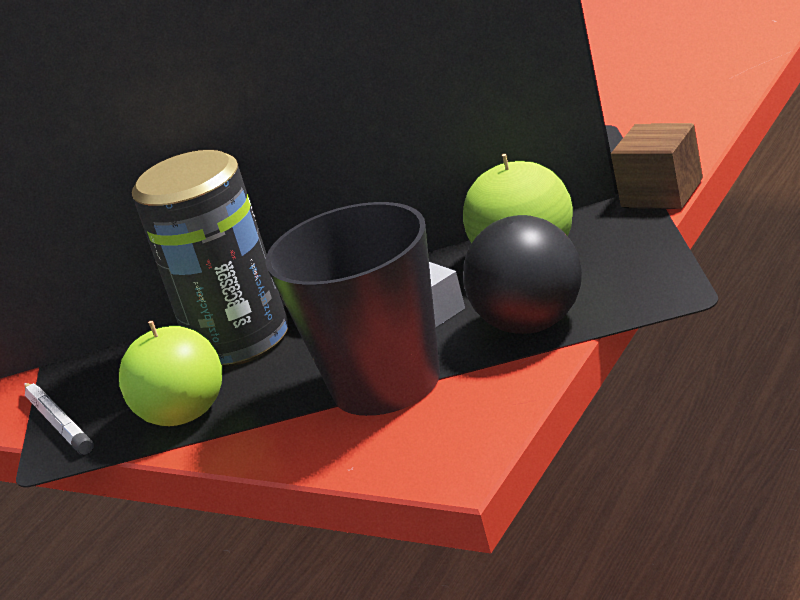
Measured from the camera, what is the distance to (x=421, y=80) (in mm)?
995

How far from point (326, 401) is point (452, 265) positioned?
6.14 inches

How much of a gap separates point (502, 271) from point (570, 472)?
136.9 cm

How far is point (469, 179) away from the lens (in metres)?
1.031

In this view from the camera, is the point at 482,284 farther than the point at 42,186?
No

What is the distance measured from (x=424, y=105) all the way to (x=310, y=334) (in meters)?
0.206

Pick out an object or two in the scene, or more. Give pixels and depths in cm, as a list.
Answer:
- can (211,253): 93.9 cm
- ball (522,274): 88.5 cm

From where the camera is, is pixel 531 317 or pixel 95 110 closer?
pixel 531 317

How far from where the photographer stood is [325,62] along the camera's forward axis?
0.980m

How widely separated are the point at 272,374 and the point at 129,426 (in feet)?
0.299

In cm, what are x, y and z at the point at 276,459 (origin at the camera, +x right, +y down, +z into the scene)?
(-6.9, 8.9, 87.9)

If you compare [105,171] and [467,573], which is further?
[467,573]

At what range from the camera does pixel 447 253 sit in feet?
3.418

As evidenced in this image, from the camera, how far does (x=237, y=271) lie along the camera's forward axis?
3.117 feet

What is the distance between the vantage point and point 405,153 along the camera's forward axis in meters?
1.015

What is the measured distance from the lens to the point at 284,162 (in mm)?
1005

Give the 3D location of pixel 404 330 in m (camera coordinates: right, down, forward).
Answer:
(0.002, 0.017, 0.864)

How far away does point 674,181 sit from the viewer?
1006mm
